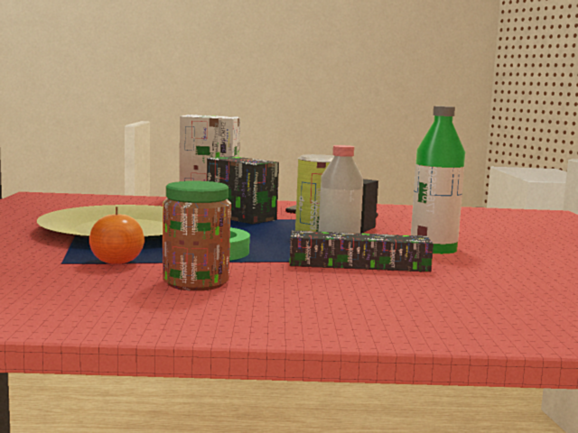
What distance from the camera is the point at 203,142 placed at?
4.247ft

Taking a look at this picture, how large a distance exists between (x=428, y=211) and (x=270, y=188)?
29.2 centimetres

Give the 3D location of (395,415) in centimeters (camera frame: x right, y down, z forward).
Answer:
(31.2, 58.5, 209.5)

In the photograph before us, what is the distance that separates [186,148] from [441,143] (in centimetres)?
50.9

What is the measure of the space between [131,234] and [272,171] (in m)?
0.371

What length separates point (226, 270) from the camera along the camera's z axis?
798 millimetres

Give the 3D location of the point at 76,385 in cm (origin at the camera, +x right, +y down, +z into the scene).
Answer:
(-66.1, 52.6, 221.5)

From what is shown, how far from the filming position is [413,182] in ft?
15.033

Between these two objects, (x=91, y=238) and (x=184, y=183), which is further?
(x=91, y=238)

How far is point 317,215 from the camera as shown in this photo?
104.8 cm

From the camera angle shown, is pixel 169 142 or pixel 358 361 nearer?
pixel 358 361

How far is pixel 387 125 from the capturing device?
4391mm

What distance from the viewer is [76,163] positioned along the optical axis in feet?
11.234

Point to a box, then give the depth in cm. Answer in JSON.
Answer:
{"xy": [360, 251], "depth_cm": 89.4}

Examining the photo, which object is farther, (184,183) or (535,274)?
(535,274)

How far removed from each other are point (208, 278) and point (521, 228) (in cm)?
65.7

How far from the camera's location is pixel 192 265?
0.772 metres

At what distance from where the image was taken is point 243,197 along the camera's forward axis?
1.164 meters

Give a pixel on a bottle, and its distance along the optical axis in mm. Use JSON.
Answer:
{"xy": [439, 183], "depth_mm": 987}
